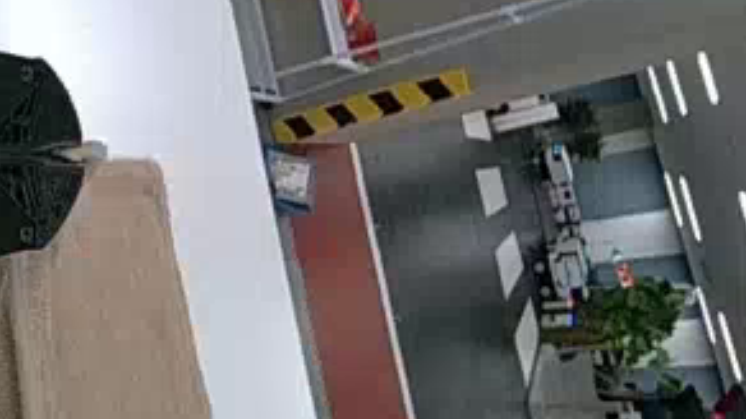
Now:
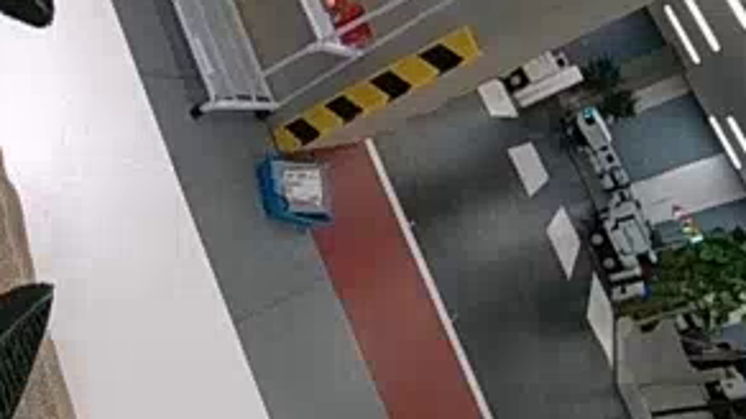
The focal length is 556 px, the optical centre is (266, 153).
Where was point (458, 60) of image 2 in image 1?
[449, 94]
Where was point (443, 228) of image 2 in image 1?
[404, 235]
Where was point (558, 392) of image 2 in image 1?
[474, 399]
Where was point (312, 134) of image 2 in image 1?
[308, 131]
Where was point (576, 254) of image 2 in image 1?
[517, 278]
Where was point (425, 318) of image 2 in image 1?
[372, 312]
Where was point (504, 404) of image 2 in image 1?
[426, 400]
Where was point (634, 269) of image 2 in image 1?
[566, 301]
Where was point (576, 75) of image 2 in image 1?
[552, 112]
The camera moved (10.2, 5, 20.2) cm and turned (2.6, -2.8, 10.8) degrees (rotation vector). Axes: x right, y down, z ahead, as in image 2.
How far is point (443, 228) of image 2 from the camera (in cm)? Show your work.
In image 1: (404, 235)
Lens distortion: small
With the camera's turn undone = (404, 235) rotated by (-2.6, 2.8, -10.8) degrees = (450, 232)
Shift in x = 450 - 443 = 7 px, too small to triangulate
Depth by eye ≈ 339.8 cm
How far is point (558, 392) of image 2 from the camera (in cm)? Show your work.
In image 1: (474, 399)
Lens distortion: small
With the camera's turn undone = (474, 399) rotated by (-2.6, 2.8, -10.8) degrees = (557, 387)
Shift in y = 387 - 392 = -5 px, too small to triangulate
Depth by eye ≈ 384.9 cm
